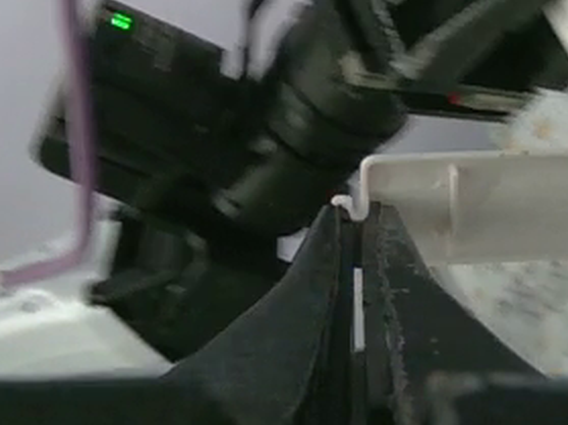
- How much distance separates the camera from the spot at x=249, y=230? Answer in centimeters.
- 36.5 cm.
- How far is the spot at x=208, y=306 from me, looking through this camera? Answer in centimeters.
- 37.4 cm.
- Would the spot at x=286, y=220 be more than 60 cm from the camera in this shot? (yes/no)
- No.
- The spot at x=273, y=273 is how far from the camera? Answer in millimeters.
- 376 mm.
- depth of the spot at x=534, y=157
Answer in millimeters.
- 146 mm.
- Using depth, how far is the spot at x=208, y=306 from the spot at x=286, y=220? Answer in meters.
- 0.050 m.
